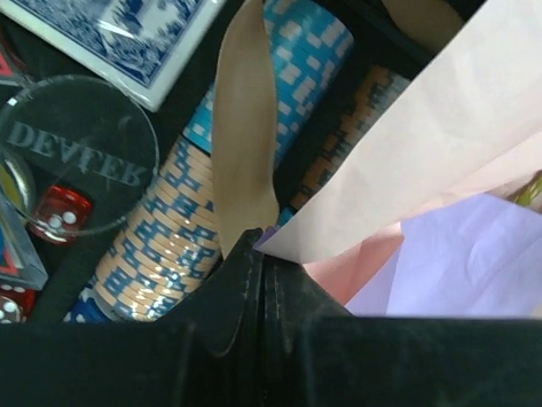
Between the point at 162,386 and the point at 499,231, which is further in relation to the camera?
the point at 499,231

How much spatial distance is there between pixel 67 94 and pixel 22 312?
8.7 centimetres

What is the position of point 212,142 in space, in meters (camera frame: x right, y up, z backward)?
(-0.021, 0.022, -0.177)

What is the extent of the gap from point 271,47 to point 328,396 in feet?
0.532

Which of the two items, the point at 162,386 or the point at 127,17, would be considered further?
the point at 127,17

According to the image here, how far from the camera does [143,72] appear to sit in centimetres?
17.9

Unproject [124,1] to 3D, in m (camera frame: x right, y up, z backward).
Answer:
(-0.052, 0.072, -0.173)

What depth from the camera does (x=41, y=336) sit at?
0.034 metres

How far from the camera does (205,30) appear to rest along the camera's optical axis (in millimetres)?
181

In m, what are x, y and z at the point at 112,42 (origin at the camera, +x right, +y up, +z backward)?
(-0.057, 0.058, -0.175)

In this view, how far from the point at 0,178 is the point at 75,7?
0.066 meters

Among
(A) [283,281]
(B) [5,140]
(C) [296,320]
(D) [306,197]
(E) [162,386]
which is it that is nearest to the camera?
(E) [162,386]

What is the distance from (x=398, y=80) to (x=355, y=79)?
0.72 inches

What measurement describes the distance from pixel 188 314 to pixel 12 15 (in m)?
0.139

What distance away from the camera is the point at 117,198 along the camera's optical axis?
184mm

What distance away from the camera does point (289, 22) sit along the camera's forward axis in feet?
0.584

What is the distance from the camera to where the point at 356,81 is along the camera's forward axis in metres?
0.204

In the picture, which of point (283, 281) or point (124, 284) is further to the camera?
point (124, 284)

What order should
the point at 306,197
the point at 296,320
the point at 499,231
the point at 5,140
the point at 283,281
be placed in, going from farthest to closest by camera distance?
the point at 499,231, the point at 306,197, the point at 5,140, the point at 283,281, the point at 296,320

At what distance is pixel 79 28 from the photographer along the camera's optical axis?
172 millimetres

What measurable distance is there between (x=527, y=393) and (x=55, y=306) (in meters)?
0.197

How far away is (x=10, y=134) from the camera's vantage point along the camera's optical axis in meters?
0.172

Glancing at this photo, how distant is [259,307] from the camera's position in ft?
0.291
